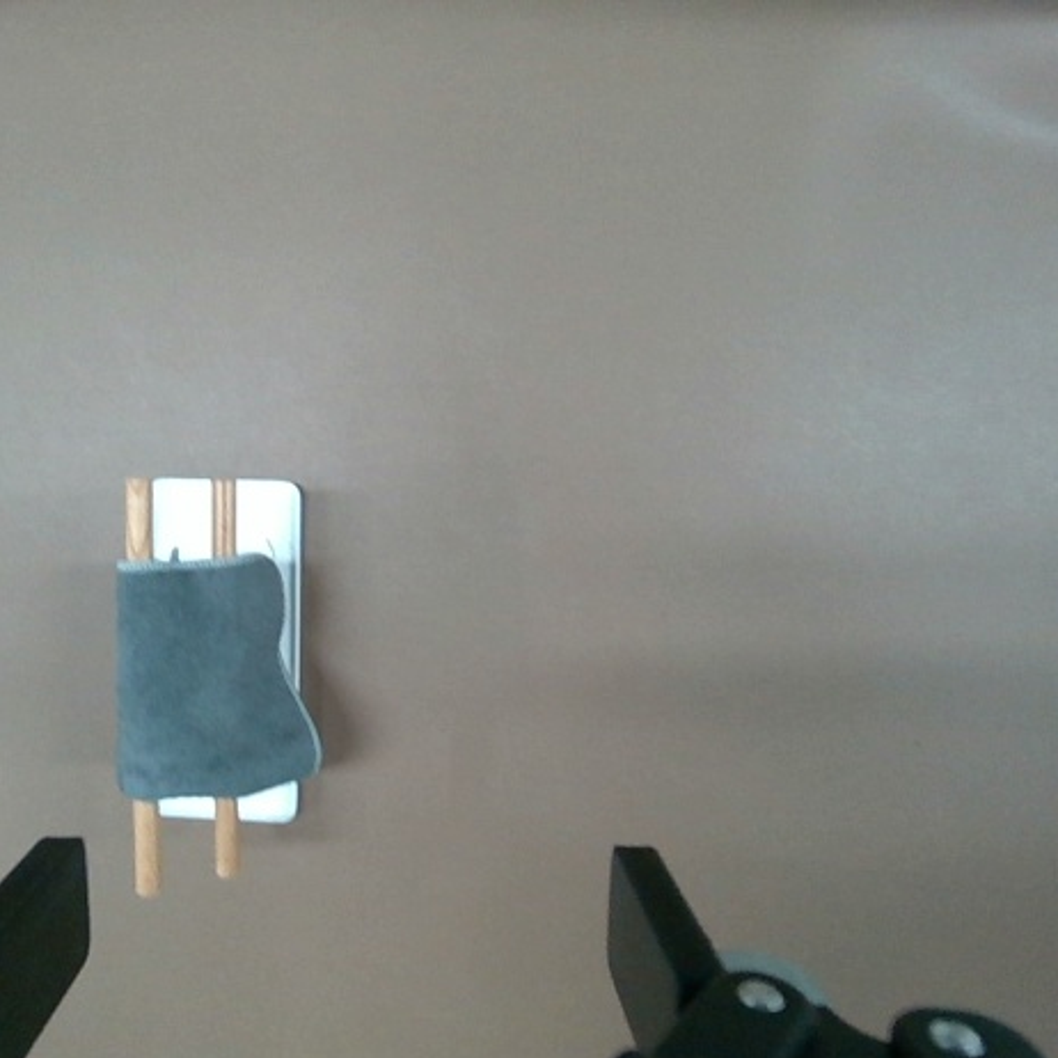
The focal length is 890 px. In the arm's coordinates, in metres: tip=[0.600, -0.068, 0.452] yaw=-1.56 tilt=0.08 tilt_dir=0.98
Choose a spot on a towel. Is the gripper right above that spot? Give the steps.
Towel: at (202, 681)
Where the gripper would land: (439, 621)
Gap right in the picture ~ -0.133 m
Gap up in the picture ~ -0.020 m
Picture right, in the arm's axes = (cos(yaw), sin(yaw)) = (cos(-1.56), sin(-1.56)) = (0.011, -1.000)
Picture up, in the arm's axes = (-sin(yaw), cos(yaw)) = (1.000, 0.011)
Move = gap right * picture right + gap up * picture up = -0.133 * (0.011, -1.000) + (-0.020) * (1.000, 0.011) = (-0.021, 0.133) m
New position = tip + move = (0.600, -0.068) + (-0.021, 0.133) = (0.579, 0.065) m
Length of the move = sqrt((-0.021)**2 + 0.133**2) = 0.135 m
Lined up (within 0.02 m)? 0.135 >= 0.02, so no
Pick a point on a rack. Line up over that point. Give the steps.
Rack: at (147, 853)
Where the gripper would land: (439, 621)
Gap right in the picture ~ -0.168 m
Gap up in the picture ~ -0.120 m
Picture right, in the arm's axes = (cos(yaw), sin(yaw)) = (cos(-1.56), sin(-1.56)) = (0.011, -1.000)
Picture up, in the arm's axes = (-sin(yaw), cos(yaw)) = (1.000, 0.011)
Move = gap right * picture right + gap up * picture up = -0.168 * (0.011, -1.000) + (-0.120) * (1.000, 0.011) = (-0.122, 0.167) m
New position = tip + move = (0.600, -0.068) + (-0.122, 0.167) = (0.478, 0.099) m
Length of the move = sqrt((-0.122)**2 + 0.167**2) = 0.207 m
Lined up to begin with (within 0.02 m)? 0.207 >= 0.02, so no
